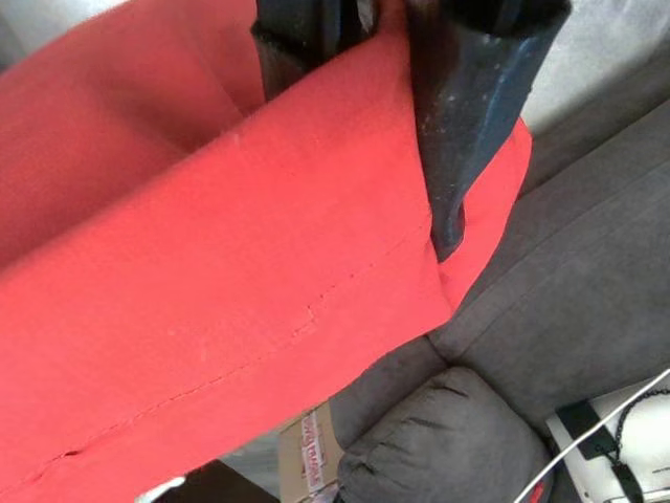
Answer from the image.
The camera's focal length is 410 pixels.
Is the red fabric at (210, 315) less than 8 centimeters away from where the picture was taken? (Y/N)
Y.
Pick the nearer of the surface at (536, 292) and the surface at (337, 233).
The surface at (337, 233).
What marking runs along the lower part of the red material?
A line of stitching
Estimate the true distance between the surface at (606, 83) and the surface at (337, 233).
105.9 centimeters.
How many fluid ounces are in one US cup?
8 fluid ounces
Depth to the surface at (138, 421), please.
7.4 centimeters.
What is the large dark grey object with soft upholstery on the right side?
It looks like a grey sofa with cushions.
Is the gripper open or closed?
The gripper is partly open, with a visible gap between its two black fingers.
